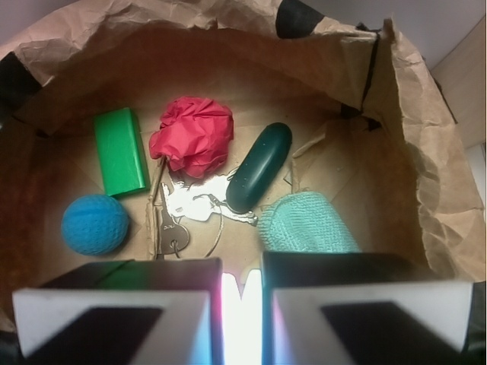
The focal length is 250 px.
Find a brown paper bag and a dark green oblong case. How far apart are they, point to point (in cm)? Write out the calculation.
Brown paper bag: pixel (426, 191), depth: about 8.6 cm
Dark green oblong case: pixel (259, 168), depth: about 17.4 cm
Difference across the image: about 5.3 cm
Depth difference = 17.4 - 8.6 = 8.8 cm
Distance = sqrt(difference across the image^2 + depth difference^2) = sqrt(5.3^2 + 8.8^2) = 10.3 cm
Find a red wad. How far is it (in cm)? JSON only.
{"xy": [194, 136], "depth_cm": 15.6}
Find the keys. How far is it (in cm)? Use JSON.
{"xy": [199, 206], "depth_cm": 19.0}
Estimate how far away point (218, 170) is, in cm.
19.6
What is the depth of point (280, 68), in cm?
15.5
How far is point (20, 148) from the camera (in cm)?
16.4
